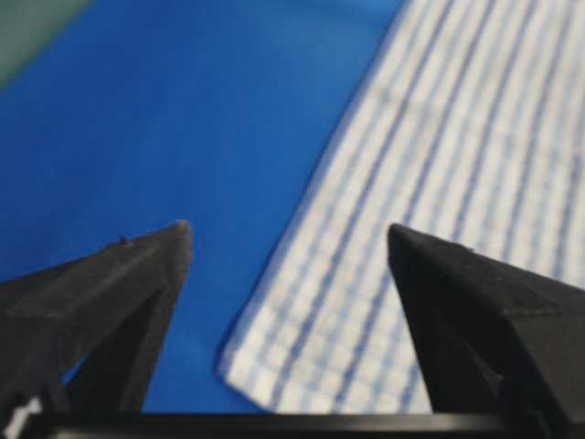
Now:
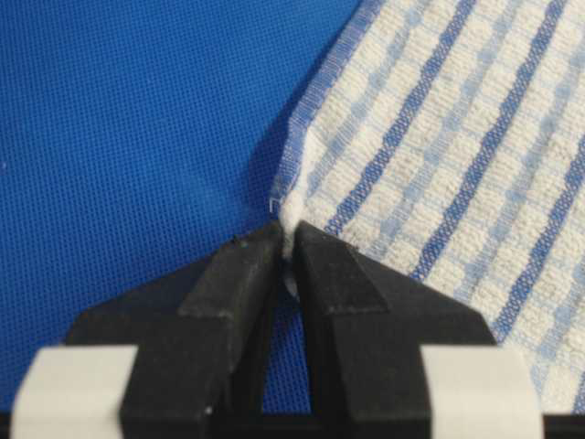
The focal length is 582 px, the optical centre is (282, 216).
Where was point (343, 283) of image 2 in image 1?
on the gripper
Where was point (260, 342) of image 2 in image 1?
on the gripper
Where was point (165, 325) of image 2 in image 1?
on the gripper
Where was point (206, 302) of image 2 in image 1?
on the gripper
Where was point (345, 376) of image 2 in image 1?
on the gripper
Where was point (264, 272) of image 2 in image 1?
on the gripper
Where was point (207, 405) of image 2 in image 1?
on the gripper
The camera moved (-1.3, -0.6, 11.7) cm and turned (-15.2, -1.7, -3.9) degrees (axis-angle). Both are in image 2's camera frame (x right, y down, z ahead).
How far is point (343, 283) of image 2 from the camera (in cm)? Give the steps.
Match in image 1: it moves with the camera, so can't triangulate
Depth by eye ≈ 10.8 cm
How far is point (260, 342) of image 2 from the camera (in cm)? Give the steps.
Match in image 1: it moves with the camera, so can't triangulate
Depth by eye ≈ 13.1 cm
